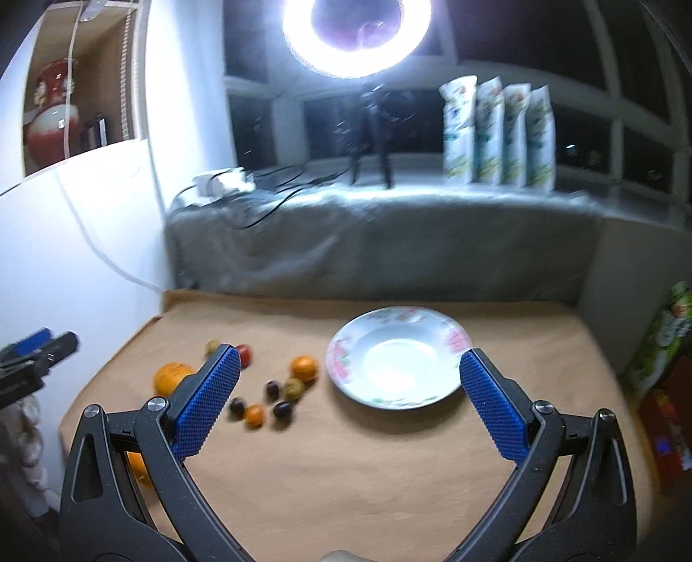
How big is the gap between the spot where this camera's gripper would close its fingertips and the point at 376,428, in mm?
183

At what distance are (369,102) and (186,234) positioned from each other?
44.1 cm

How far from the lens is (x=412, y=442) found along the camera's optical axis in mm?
230

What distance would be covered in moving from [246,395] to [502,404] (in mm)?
325

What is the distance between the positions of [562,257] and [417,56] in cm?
92.8

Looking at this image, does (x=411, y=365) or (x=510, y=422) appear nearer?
(x=510, y=422)

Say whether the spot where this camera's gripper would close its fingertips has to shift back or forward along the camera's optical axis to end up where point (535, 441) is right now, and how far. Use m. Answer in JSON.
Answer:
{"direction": "back", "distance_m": 0.081}

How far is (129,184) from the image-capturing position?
1.247ft

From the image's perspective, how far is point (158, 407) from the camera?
59 mm

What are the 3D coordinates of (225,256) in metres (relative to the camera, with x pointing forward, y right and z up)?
(0.465, -0.229, 0.032)

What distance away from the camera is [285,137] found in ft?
3.353

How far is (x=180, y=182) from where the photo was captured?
0.513 m

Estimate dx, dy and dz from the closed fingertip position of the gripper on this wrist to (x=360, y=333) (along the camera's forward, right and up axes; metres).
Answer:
(0.240, 0.017, -0.048)

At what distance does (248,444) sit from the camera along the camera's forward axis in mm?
242

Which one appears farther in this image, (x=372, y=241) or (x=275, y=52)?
(x=275, y=52)

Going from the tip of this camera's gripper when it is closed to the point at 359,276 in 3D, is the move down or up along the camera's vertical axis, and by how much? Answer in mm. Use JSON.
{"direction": "up", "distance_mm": 31}

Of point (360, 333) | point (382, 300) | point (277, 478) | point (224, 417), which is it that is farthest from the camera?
point (382, 300)

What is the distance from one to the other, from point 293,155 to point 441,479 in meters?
1.184

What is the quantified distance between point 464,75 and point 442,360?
103.0 cm

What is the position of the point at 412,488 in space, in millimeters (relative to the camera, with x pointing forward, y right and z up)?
(183, 61, -201)

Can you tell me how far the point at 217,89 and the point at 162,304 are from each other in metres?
0.603

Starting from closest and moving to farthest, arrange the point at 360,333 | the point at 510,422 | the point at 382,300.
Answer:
the point at 510,422, the point at 360,333, the point at 382,300

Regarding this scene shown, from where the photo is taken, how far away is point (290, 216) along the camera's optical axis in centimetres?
40.3

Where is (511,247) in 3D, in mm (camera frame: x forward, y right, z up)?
(341, 243, 39)

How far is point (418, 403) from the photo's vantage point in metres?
0.245

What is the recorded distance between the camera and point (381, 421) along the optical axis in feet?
0.855

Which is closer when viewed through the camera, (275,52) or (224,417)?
(224,417)
